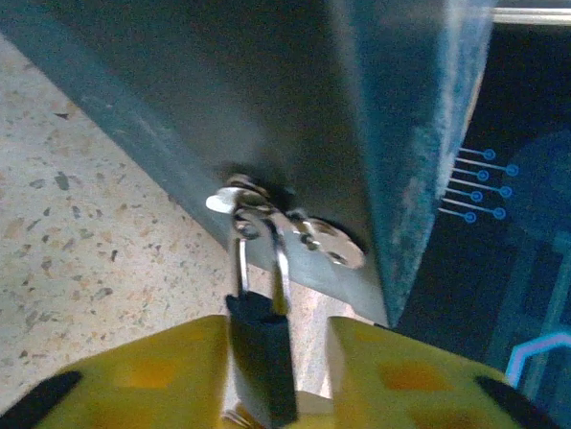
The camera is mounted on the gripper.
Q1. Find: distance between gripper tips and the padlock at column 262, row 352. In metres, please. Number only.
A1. 0.016

